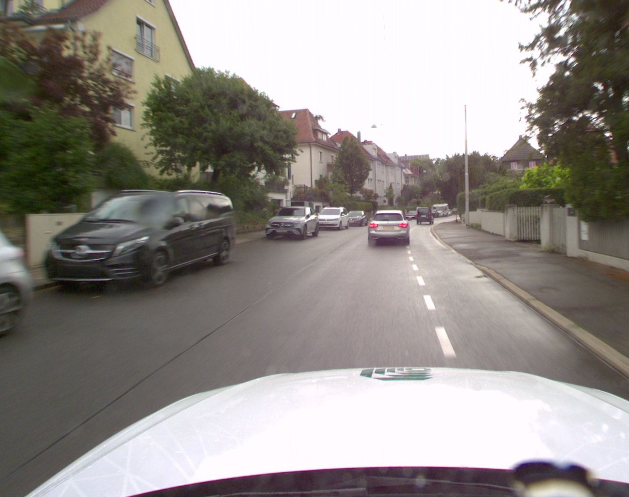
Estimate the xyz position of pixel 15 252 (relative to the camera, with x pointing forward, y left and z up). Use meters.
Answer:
(6.13, 3.60, -0.01)

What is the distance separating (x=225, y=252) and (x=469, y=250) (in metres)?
7.60

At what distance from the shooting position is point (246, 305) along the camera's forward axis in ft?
22.7

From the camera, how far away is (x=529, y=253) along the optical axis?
36.9 feet

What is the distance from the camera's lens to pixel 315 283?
861cm

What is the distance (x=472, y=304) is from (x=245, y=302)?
3.57 m

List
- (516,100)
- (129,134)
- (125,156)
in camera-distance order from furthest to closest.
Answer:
(129,134)
(125,156)
(516,100)

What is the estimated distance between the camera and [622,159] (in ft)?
27.3

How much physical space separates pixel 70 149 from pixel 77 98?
449cm

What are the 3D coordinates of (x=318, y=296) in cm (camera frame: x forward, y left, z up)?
(754, -12, -77)

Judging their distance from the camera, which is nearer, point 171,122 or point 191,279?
point 191,279

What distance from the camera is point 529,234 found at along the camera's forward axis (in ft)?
52.1

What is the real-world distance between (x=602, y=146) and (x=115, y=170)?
17.9 metres

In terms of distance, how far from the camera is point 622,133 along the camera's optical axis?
673 cm

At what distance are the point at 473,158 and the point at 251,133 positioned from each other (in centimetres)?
3570

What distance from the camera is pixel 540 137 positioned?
960 cm

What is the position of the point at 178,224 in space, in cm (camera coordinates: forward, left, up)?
(980, 276, 55)

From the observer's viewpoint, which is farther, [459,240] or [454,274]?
[459,240]

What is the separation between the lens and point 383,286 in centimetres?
800

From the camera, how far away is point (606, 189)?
763 centimetres

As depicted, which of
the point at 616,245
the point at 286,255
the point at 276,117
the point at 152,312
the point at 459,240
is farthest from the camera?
the point at 276,117

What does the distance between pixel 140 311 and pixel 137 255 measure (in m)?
2.13

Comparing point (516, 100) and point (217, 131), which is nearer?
point (516, 100)
